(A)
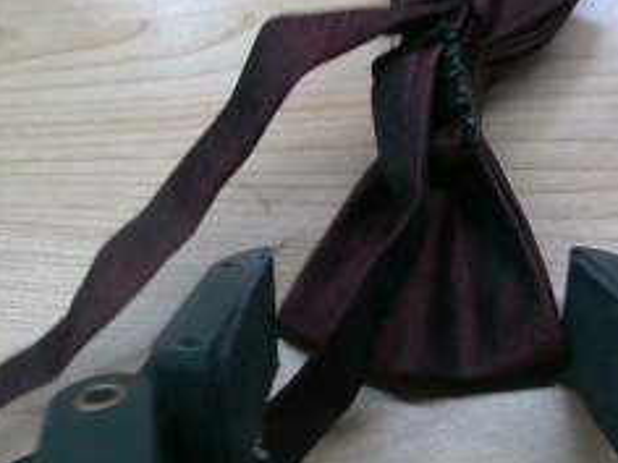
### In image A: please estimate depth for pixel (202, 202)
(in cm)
13.7

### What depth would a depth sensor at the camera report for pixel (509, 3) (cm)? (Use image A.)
11.7

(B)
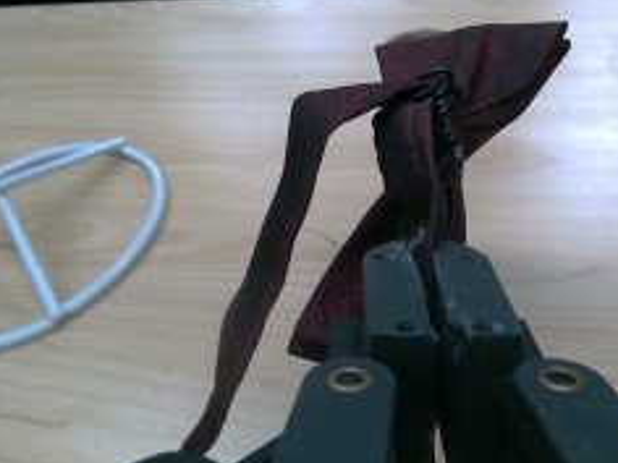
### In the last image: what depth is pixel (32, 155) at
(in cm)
34.1

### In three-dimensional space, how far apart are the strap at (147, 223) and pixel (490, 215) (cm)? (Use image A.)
7.9

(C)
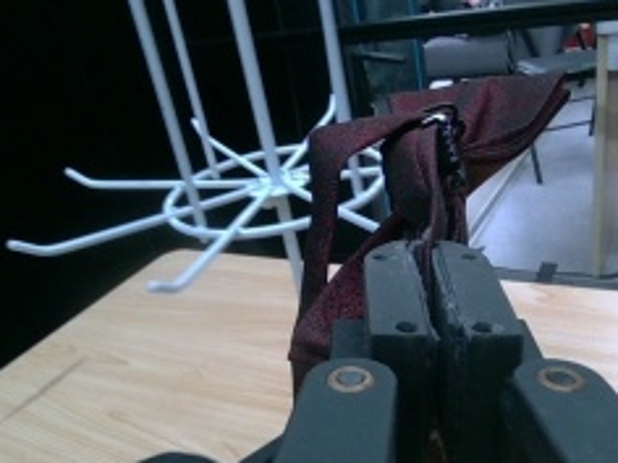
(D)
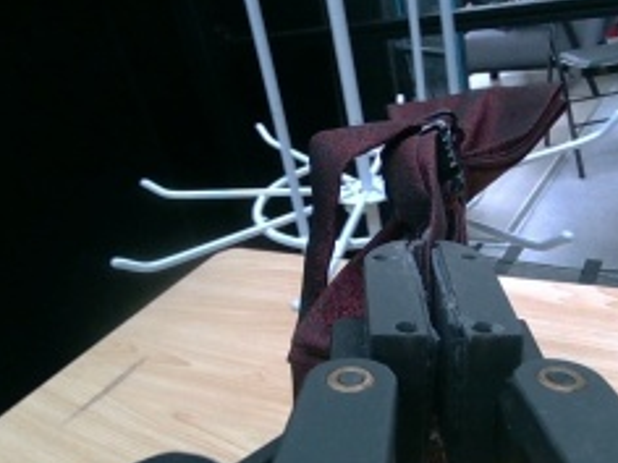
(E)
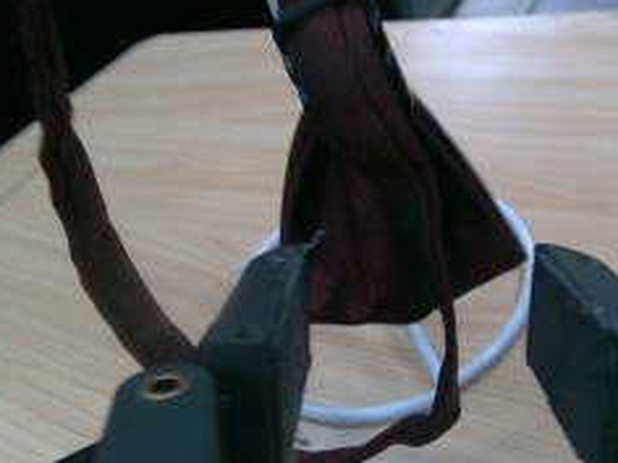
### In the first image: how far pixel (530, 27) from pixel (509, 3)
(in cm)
0.7

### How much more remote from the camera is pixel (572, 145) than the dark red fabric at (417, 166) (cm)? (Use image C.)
238.8

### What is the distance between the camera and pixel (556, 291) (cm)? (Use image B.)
20.2

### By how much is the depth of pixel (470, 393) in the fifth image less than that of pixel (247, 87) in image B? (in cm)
15.9

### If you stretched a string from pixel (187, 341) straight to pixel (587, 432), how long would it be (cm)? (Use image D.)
52.2

